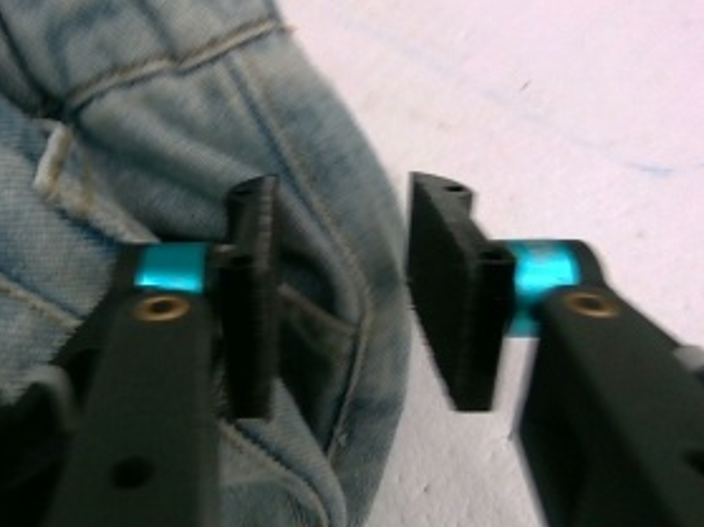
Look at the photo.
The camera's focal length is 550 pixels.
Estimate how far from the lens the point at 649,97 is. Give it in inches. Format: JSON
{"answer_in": 8.7}
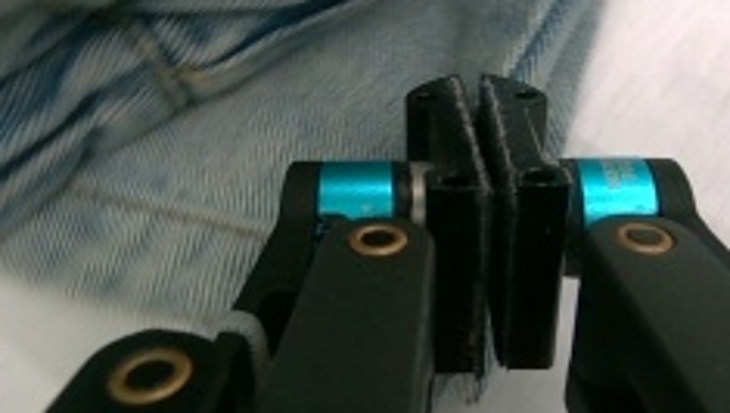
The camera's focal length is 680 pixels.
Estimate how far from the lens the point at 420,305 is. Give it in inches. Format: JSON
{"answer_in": 2.6}
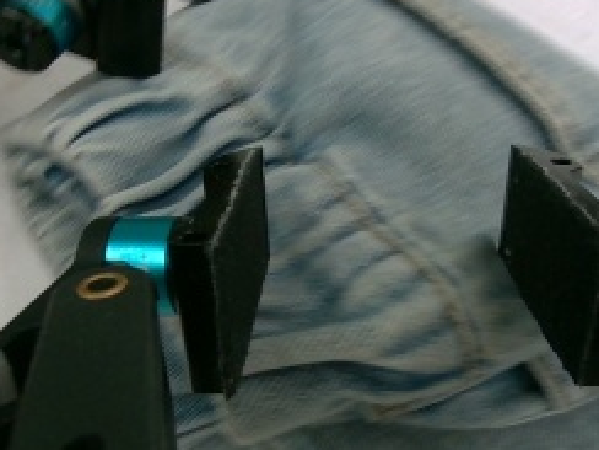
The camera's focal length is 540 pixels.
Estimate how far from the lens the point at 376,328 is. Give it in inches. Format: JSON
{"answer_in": 5.7}
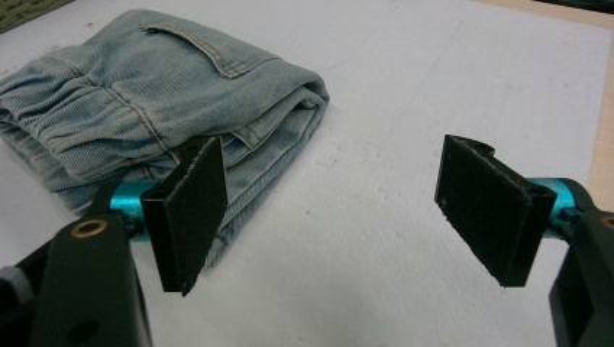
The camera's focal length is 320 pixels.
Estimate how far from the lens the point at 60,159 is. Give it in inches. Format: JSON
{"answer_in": 6.1}
